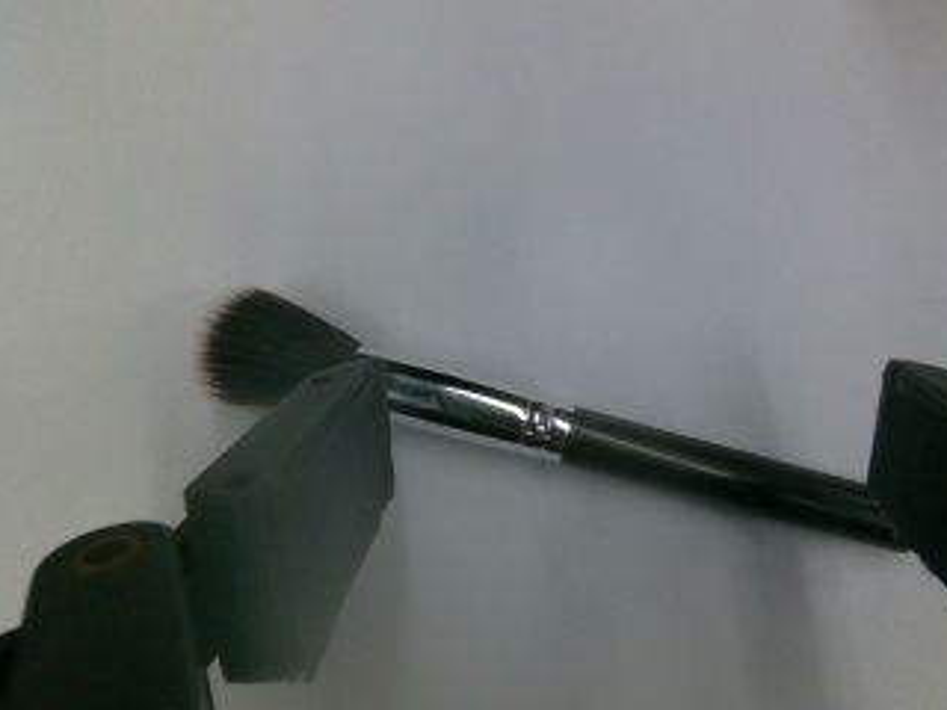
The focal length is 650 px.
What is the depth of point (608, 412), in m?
0.139
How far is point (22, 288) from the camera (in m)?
0.147
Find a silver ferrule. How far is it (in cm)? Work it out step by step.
Position in the image: (433, 397)
Opposite edges: (465, 437), (480, 386)
Apparent size = √((480 - 465)² + (437 - 386)²) = 53 px
Actual size ≈ 1.1 cm
Distance = focal length × actual size / apparent size = 650 × 1.1 / 53 = 13.5 cm
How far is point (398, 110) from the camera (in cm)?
15.1
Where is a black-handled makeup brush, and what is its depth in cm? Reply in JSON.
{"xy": [270, 344], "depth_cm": 12.3}
